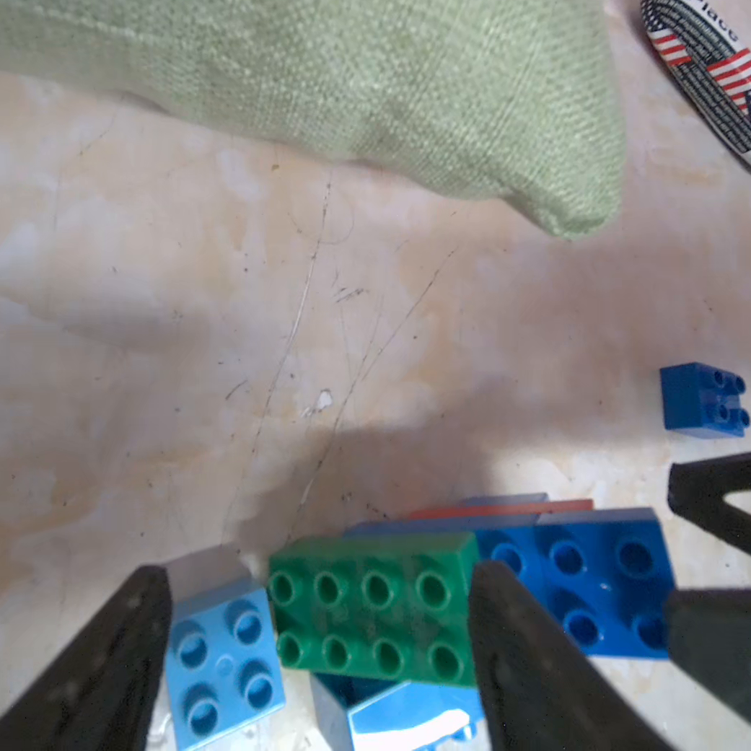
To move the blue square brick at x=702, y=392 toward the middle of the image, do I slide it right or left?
left

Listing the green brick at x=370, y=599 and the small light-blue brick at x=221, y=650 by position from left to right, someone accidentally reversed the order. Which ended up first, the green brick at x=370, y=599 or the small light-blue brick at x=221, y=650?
the green brick

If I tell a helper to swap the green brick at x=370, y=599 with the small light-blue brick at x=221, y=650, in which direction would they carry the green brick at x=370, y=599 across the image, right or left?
left

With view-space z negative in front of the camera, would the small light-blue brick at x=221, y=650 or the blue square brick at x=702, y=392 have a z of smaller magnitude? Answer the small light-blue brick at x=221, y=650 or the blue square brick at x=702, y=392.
the small light-blue brick

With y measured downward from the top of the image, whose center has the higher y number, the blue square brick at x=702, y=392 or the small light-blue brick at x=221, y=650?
the small light-blue brick

